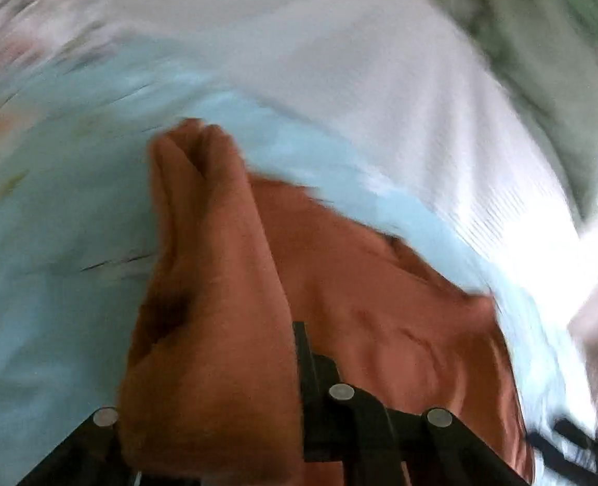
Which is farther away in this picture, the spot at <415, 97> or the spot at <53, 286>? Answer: The spot at <415, 97>.
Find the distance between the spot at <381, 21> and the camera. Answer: 35.6cm.
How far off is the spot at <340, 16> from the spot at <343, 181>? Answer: 23.3cm.
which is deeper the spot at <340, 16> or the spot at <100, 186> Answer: The spot at <340, 16>.
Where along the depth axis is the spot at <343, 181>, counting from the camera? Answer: 41.8cm.
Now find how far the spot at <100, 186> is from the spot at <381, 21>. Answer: 40.1cm.
